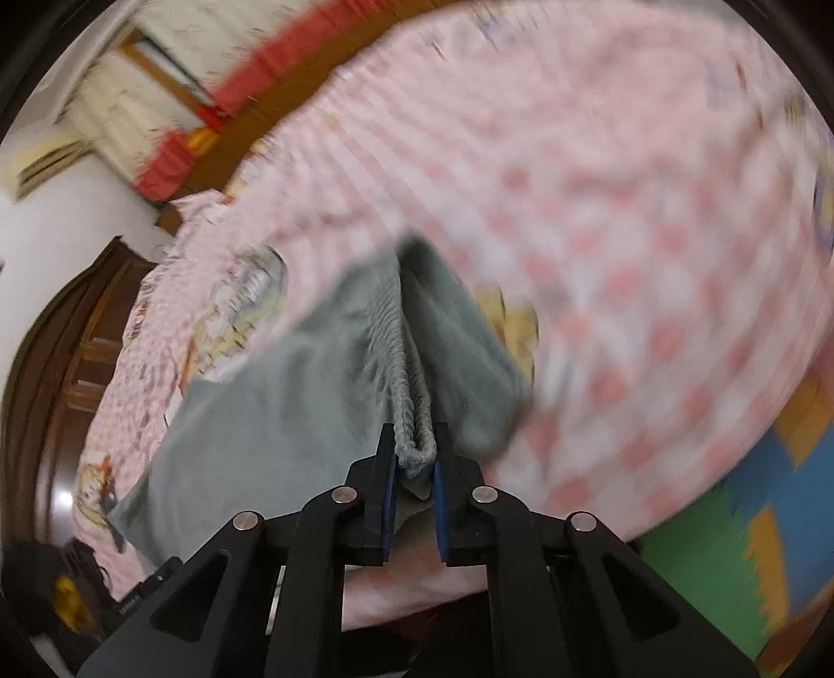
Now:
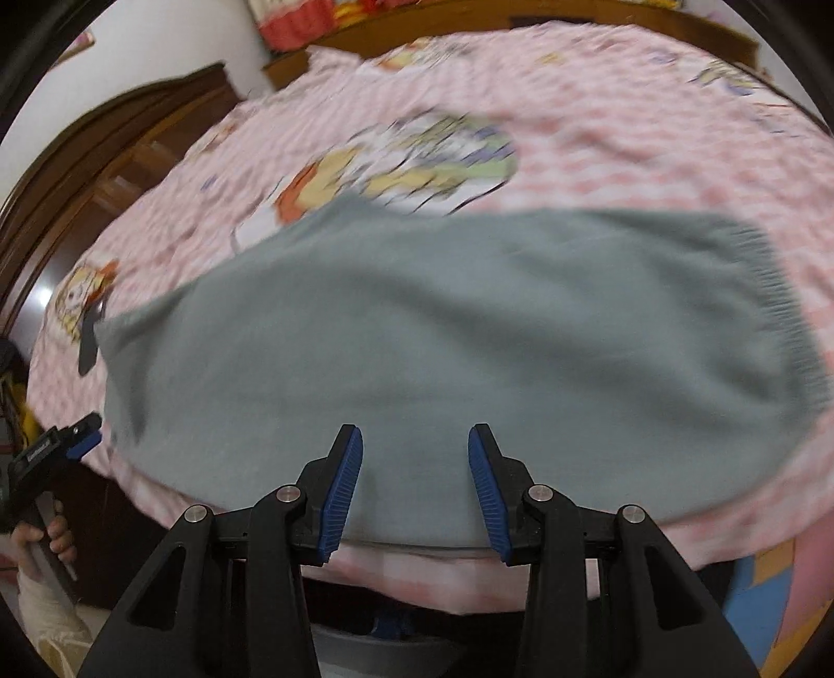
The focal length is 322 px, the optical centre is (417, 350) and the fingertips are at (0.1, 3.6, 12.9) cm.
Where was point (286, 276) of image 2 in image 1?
[179, 451]
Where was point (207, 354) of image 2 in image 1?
[170, 511]
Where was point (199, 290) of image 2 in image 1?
[154, 471]
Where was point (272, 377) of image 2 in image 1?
[196, 513]
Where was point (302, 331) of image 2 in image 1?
[196, 483]
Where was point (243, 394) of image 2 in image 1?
[192, 527]
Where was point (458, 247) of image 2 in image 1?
[238, 402]
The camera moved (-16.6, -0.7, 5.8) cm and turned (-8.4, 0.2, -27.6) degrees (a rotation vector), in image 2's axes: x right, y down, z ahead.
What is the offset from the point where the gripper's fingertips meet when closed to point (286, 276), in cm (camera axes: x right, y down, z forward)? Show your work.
Match in image 1: (179, 451)
Lens distortion: too large to triangulate
Estimated depth ~ 19.4 cm
Right of the camera ~ -8.6 cm
Down from the camera ~ -4.9 cm
Offset = (right, down, depth) - fingertips = (-8.6, -4.9, 19.4) - (0.1, 3.6, 12.9) = (-8.7, -8.5, 6.5) cm
Is that point where the fingertips would close? no
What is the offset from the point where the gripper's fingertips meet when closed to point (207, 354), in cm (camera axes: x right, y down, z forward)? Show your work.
Match in image 1: (170, 511)
Lens distortion: too large to triangulate
Estimated depth ~ 19.6 cm
Right of the camera ~ -15.2 cm
Down from the camera ~ 0.3 cm
Offset = (right, down, depth) - fingertips = (-15.2, 0.3, 19.6) - (0.1, 3.6, 12.9) = (-15.3, -3.3, 6.7) cm
Is that point where the fingertips would close? no
